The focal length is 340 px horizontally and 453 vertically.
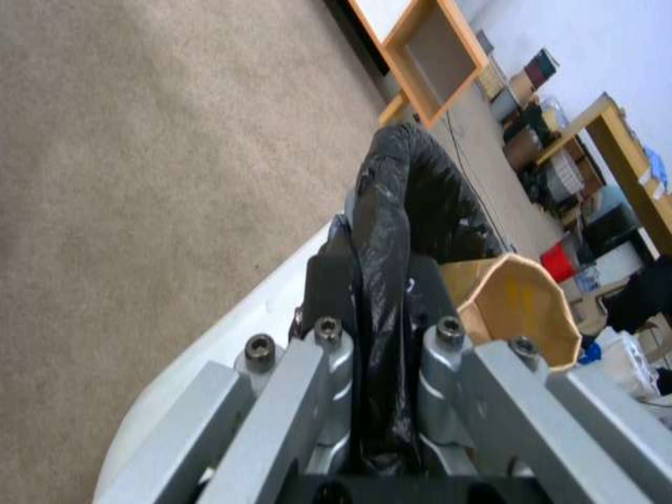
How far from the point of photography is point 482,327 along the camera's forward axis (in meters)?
0.25

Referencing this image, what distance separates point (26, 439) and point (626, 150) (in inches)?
147.04

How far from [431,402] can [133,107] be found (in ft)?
2.43

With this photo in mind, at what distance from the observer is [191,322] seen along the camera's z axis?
0.56 m

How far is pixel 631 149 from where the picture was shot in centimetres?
277.5

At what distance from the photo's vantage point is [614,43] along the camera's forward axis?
3.43 metres

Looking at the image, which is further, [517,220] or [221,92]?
[517,220]

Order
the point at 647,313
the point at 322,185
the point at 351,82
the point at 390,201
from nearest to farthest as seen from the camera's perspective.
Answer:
the point at 390,201
the point at 322,185
the point at 351,82
the point at 647,313

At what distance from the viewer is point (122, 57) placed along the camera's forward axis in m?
0.68

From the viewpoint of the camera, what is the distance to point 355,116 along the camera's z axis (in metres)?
1.29

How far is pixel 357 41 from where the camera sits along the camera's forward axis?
1627 millimetres

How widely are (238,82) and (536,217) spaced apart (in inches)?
112.18

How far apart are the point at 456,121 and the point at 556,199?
5.065 feet

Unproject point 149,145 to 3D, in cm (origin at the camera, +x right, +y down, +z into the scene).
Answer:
(-35.5, -15.0, 63.7)

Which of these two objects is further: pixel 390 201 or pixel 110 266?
pixel 110 266

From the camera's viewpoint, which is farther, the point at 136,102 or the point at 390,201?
the point at 136,102

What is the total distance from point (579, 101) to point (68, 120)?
454.8cm

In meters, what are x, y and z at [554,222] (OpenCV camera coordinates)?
(2.197, -0.223, 3.421)

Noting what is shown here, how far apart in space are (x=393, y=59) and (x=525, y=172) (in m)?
2.31

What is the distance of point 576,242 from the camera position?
2.27 meters

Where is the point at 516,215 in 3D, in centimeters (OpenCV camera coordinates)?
(129.7, -19.3, 244.9)

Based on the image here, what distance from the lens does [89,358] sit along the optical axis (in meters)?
0.45

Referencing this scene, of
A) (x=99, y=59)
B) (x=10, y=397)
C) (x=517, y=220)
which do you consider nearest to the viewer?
(x=10, y=397)
